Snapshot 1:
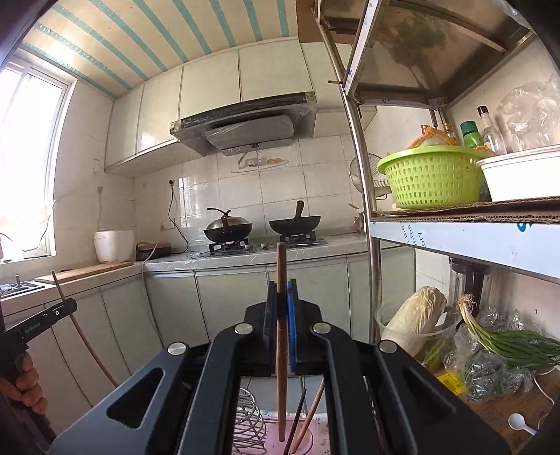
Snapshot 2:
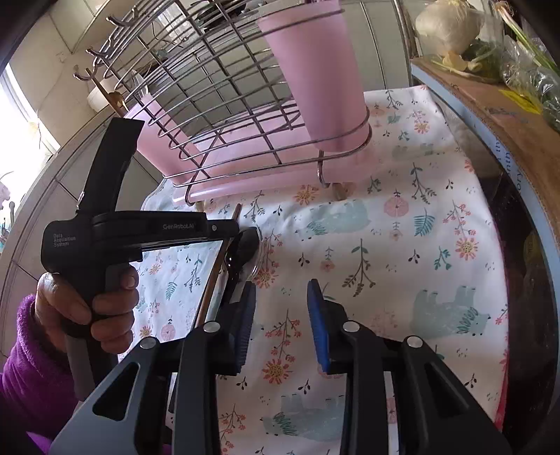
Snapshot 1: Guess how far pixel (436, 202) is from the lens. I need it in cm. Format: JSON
{"result_cm": 24.3}
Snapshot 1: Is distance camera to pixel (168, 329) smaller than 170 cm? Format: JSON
{"result": true}
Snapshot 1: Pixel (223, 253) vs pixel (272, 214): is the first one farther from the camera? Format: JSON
{"result": false}
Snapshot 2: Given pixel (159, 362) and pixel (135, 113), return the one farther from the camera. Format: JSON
{"result": "pixel (135, 113)"}
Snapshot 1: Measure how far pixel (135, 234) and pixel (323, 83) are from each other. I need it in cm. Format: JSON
{"result_cm": 203.0}
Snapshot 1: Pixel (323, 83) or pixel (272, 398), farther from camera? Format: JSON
{"result": "pixel (323, 83)"}
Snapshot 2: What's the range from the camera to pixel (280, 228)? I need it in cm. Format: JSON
{"result_cm": 21.1}
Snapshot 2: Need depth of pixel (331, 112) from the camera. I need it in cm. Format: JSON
{"result_cm": 14.4}
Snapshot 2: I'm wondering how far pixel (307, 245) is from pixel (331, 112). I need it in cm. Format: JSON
{"result_cm": 11.4}
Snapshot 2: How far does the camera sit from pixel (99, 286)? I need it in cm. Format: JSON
{"result_cm": 10.8}
